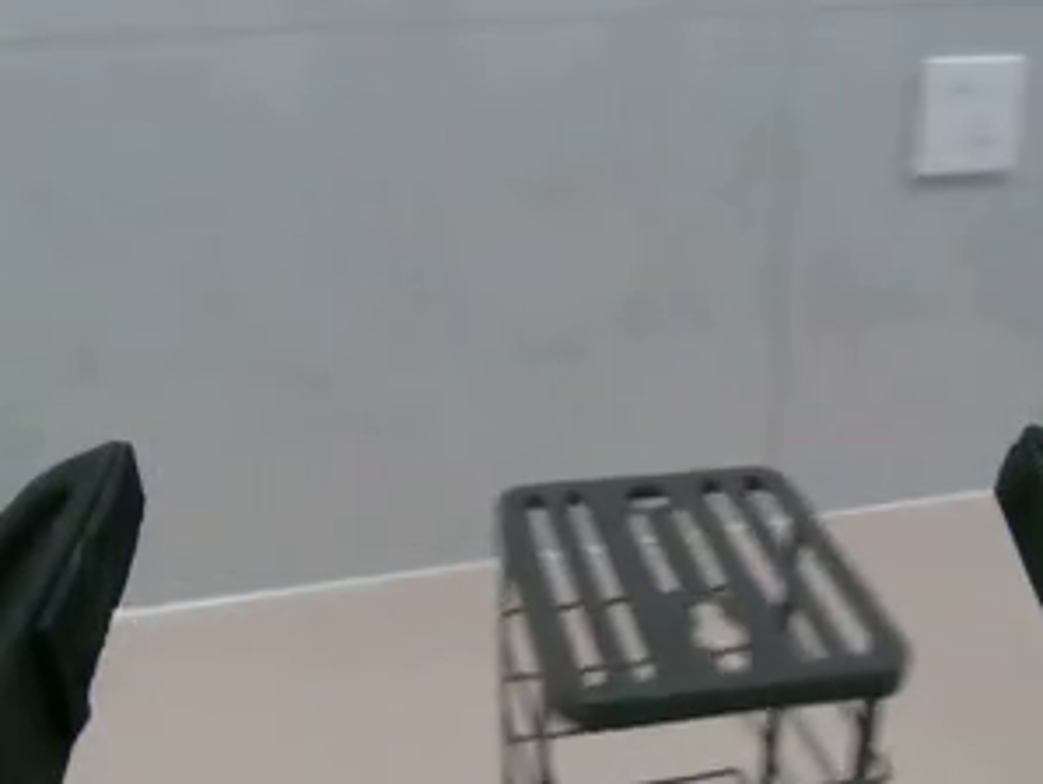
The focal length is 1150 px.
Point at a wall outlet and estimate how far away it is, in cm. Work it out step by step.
Position in the image: (971, 85)
Endpoints: (971, 57), (971, 176)
Apparent span = 176 - 57 = 119 px
Real span ~ 8.5 cm
Distance from the camera = focal length * real span / apparent span = 1150 * 8.5 / 119 = 82.1 cm
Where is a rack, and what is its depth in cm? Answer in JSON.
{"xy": [691, 614], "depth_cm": 37.5}
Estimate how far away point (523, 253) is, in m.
0.81
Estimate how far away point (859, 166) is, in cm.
85.0
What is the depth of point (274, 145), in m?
0.74
